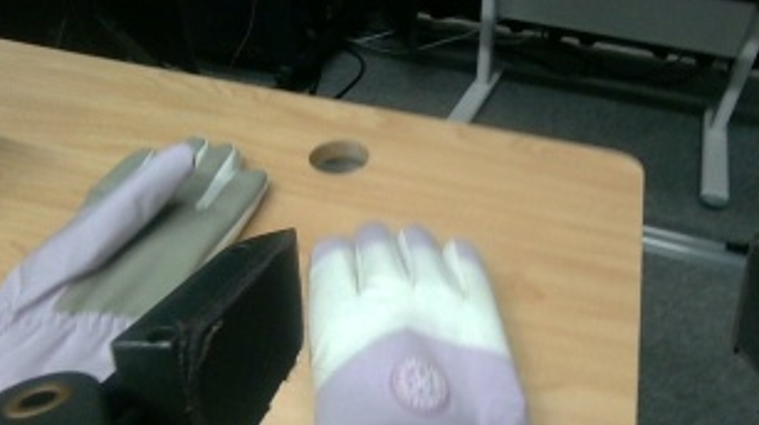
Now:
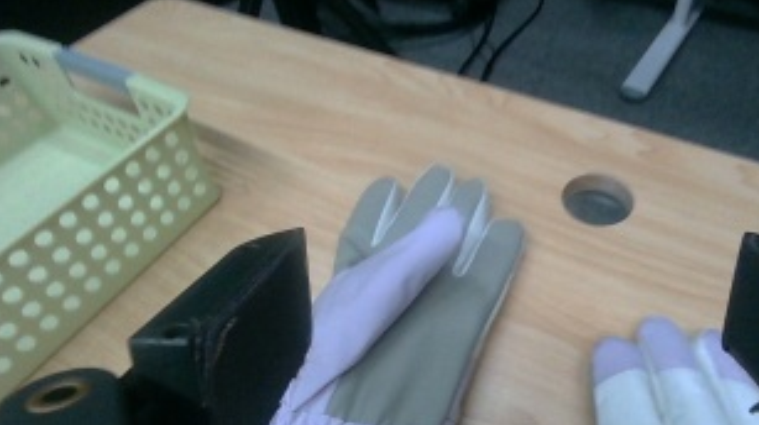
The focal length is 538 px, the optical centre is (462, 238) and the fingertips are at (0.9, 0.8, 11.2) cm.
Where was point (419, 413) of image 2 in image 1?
[146, 301]
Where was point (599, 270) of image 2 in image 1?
[334, 203]
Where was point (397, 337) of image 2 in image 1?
[134, 252]
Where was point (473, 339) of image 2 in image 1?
[208, 248]
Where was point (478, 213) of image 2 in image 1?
[225, 166]
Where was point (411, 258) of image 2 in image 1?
[142, 182]
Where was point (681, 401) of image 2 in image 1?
[370, 261]
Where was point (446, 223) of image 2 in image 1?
[176, 154]
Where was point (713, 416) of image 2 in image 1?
[394, 266]
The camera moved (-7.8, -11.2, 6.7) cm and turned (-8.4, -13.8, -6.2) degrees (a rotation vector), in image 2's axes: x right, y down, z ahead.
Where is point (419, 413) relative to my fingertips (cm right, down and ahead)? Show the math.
Match in image 1: (146, 301)
Lens distortion: small
With the camera's turn undone = (146, 301) rotated by (8.4, 13.8, 6.2) degrees = (301, 195)
Disparity in y = 195 - 413 = -218 px
Pixels from centre = 195 - 238 = -43 px
Depth = (focal length · move down - pixels from centre · move ahead) / disparity = (538 · (-11.2) - (-43) · 6.7) / (-218) = (-6025.6 - (-288.1)) / (-218) = -5737.5 / (-218) = 26.3 cm
Right of the camera = (x - centre x) · depth / focal length = (419 - 462) · 26.3 / 538 = -2.1 cm
Down from the camera = (y - centre y) · depth / focal length = (413 - 238) · 26.3 / 538 = 8.6 cm
From the fingertips = (right, down, depth) - fingertips = (-2.1, 8.6, 26.3) - (0.9, 0.8, 11.2) = (-3.0, 7.8, 15.1) cm
Would closing now pinch that exact spot? no
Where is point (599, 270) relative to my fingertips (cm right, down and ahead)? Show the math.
Match in image 1: (334, 203)
Lens distortion: small
With the camera's turn undone = (334, 203) rotated by (8.4, 13.8, 6.2) degrees = (473, 118)
Disparity in y = 118 - 270 = -152 px
Pixels from centre = 118 - 238 = -120 px
Depth = (focal length · move down - pixels from centre · move ahead) / disparity = (538 · (-11.2) - (-120) · 6.7) / (-152) = (-6025.6 - (-804)) / (-152) = -5221.6 / (-152) = 34.4 cm
Right of the camera = (x - centre x) · depth / focal length = (599 - 462) · 34.4 / 538 = 8.8 cm
Down from the camera = (y - centre y) · depth / focal length = (270 - 238) · 34.4 / 538 = 2.0 cm
From the fingertips = (right, down, depth) - fingertips = (8.8, 2.0, 34.4) - (0.9, 0.8, 11.2) = (7.9, 1.2, 23.2) cm
Would closing now pinch that exact spot? no
